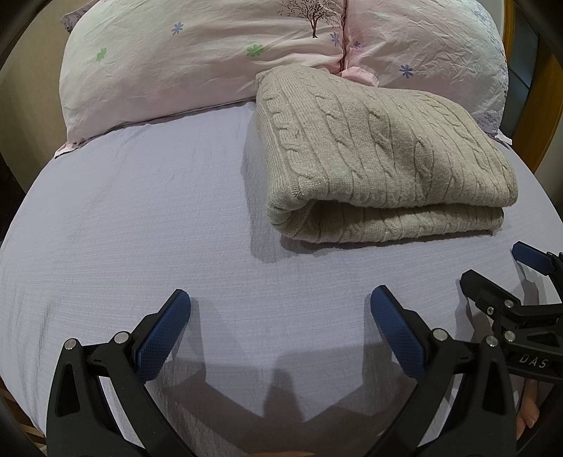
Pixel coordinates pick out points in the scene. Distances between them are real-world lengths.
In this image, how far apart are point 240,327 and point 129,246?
110mm

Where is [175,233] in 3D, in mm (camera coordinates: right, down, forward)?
(-80, 3, 148)

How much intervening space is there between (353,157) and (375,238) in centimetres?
5.5

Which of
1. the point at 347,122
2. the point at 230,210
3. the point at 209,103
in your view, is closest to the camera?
the point at 347,122

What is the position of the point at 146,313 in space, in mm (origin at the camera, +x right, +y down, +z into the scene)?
(-86, 54, 111)

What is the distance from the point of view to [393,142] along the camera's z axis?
0.384ft

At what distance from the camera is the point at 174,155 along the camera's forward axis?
0.208 metres

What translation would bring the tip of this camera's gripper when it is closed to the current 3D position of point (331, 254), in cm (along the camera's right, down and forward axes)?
(3.2, -1.8, 0.7)

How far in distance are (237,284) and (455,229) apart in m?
0.174

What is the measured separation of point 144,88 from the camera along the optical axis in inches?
9.18

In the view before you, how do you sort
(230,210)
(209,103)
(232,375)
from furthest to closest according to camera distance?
1. (209,103)
2. (230,210)
3. (232,375)

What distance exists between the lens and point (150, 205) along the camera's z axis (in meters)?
0.166

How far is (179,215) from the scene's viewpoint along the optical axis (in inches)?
6.23

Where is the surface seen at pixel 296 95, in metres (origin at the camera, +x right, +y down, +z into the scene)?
(0.010, -0.091, 0.129)

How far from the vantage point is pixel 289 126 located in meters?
0.118

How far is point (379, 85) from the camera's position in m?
0.293

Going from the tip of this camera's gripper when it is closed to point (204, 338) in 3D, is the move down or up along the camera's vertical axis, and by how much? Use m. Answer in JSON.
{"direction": "down", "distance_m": 0.027}

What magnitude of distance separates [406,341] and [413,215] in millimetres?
93

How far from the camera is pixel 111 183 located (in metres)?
0.189

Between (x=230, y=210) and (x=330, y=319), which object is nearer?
(x=330, y=319)

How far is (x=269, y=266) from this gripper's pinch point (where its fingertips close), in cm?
1.4

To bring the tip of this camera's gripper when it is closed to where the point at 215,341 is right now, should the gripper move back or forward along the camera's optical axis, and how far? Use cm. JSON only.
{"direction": "back", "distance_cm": 2.6}

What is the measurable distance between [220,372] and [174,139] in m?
0.253

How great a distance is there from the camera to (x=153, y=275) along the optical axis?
12.7 cm

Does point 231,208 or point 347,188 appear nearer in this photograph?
point 347,188

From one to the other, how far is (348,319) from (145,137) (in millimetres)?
315

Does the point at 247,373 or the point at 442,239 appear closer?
the point at 247,373
